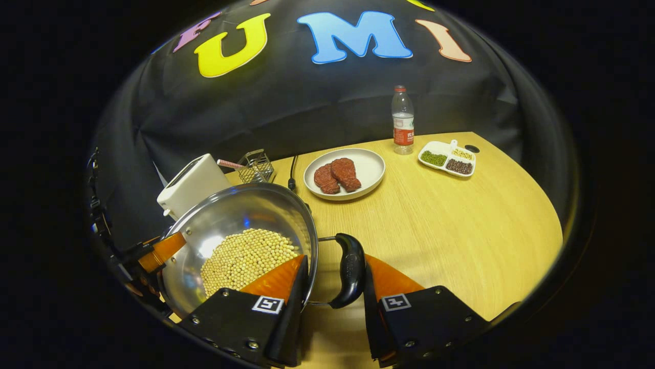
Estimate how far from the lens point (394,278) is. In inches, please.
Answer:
Depth: 3.4 inches.
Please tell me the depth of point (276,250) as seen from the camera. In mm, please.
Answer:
194 millimeters, roughly.
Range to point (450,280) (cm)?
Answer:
Its depth is about 15.0 centimeters.
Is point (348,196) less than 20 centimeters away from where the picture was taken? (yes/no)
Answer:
No.
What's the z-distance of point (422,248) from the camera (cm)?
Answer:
21.5 centimeters or so.
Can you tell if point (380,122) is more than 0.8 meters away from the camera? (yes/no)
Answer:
No.
